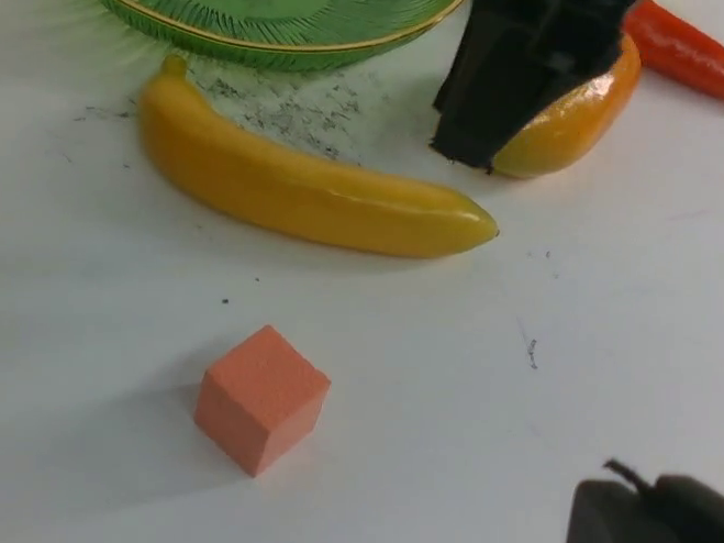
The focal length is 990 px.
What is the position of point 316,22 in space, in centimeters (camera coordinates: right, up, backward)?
(-2.6, 14.1, -56.8)

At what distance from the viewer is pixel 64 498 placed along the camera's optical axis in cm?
35.3

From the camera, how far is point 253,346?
37.5 centimetres

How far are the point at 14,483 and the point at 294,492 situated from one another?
4.20 inches

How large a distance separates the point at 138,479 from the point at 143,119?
0.19 meters

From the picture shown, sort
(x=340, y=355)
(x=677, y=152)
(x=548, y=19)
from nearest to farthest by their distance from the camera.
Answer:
(x=548, y=19) → (x=340, y=355) → (x=677, y=152)

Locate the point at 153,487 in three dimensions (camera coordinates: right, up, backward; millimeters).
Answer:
(-78, -82, -367)

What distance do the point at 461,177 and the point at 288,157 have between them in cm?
12.2

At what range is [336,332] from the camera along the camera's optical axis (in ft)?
1.46

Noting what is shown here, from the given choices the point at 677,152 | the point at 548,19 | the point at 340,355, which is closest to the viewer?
the point at 548,19

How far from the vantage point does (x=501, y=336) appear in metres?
0.47

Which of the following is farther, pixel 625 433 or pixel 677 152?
pixel 677 152

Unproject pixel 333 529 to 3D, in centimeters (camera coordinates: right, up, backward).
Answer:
(-1.1, -9.9, -37.9)

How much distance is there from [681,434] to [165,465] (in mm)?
236

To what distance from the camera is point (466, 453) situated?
1.388 feet

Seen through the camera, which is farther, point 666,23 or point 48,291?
point 666,23

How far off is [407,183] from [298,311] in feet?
0.25

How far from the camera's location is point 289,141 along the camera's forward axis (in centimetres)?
50.9

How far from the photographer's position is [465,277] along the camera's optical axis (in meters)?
0.49

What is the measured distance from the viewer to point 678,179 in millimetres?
587

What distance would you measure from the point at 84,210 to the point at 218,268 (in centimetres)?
6.9

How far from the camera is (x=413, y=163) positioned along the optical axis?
1.710ft

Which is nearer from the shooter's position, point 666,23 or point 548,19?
point 548,19
